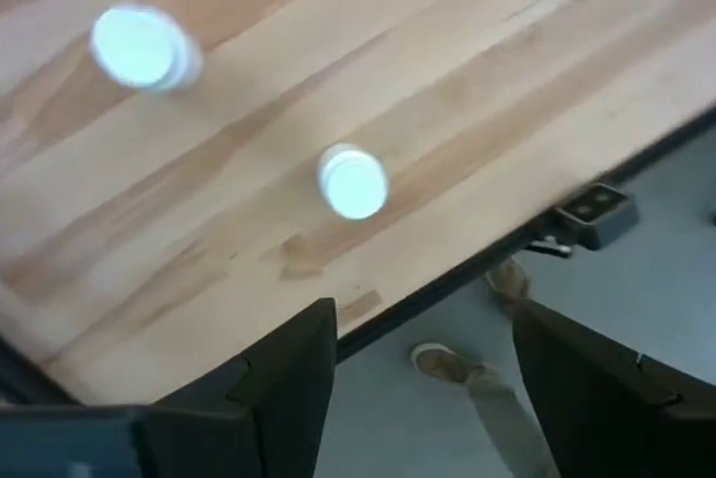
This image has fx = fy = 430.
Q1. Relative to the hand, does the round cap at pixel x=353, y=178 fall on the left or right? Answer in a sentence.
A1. In the photo, the round cap at pixel x=353, y=178 is found to the left of the gripper.

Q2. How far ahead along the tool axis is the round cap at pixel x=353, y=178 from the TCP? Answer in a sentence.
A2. Looking down the gripper's axis, the fingertips are behind the round cap at pixel x=353, y=178 by 15.6 cm.

